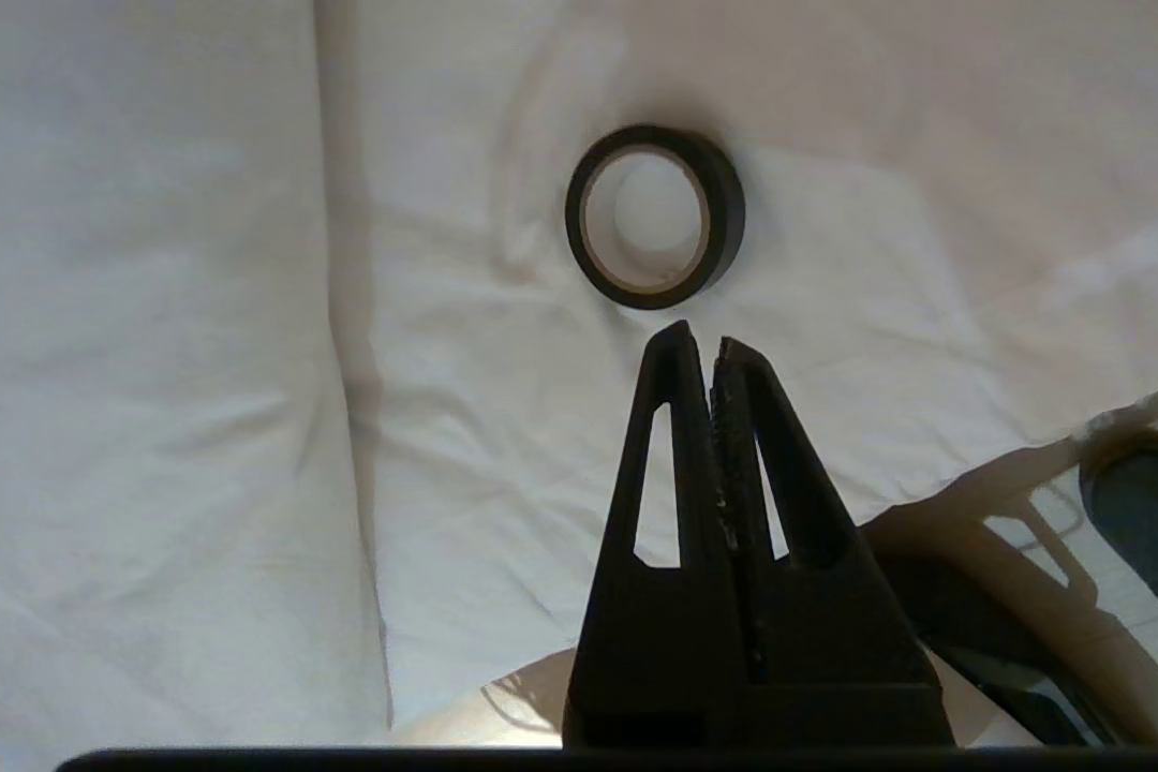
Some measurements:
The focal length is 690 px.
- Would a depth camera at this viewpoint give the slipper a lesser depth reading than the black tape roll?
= no
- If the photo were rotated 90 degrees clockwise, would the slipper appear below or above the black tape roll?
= below
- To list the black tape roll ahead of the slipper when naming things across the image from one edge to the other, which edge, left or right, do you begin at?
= left
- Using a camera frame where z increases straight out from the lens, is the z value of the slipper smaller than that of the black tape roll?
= no
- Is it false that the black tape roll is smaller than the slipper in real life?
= no
